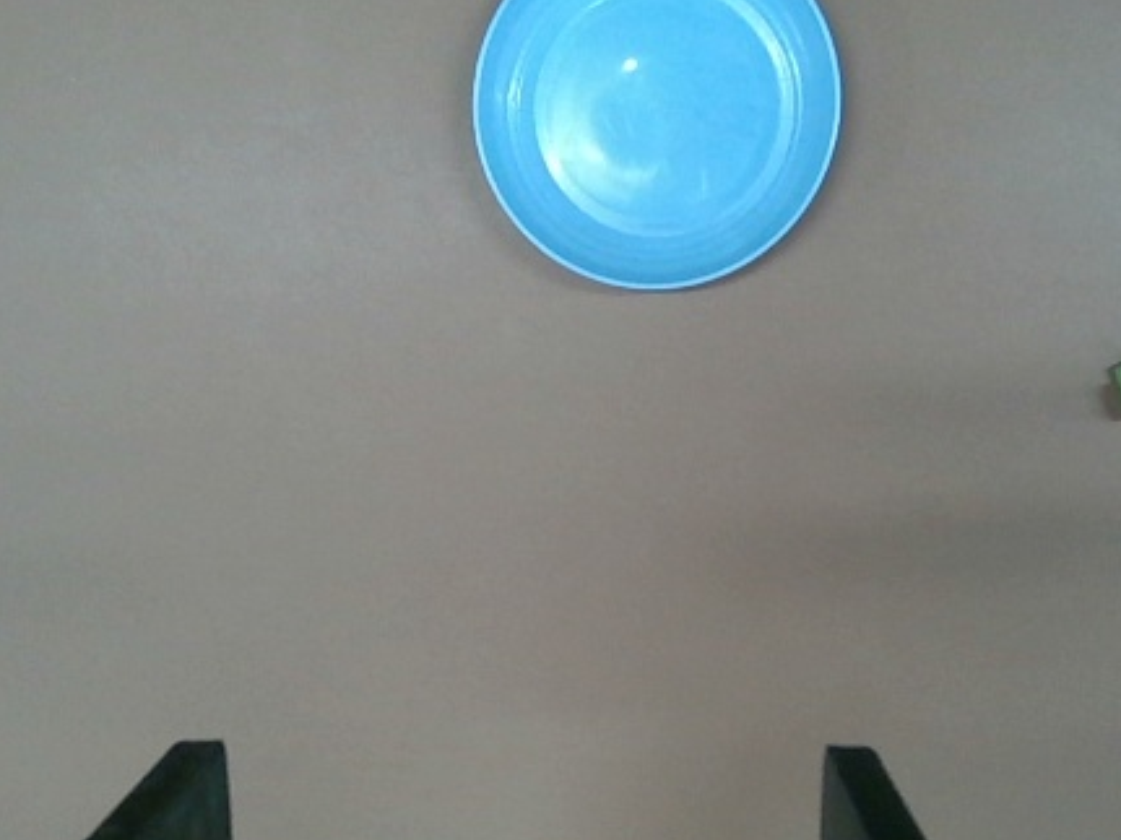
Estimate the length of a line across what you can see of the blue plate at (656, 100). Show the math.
True size ≈ 20.3 cm
Edge pixels: (472, 101), (844, 101)
Size in the image = 844 − 472 = 372 px
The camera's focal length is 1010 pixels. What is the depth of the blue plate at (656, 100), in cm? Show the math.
Depth = focal length × true size / size in the image = 1010 × 20.3 / 372 = 55.1 cm
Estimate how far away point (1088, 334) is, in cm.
57.5
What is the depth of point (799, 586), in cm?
60.9
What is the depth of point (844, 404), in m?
0.590
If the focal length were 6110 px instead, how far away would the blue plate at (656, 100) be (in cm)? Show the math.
Depth = focal length × true size / size in the image = 6110 × 20.3 / 372 = 333.4 cm
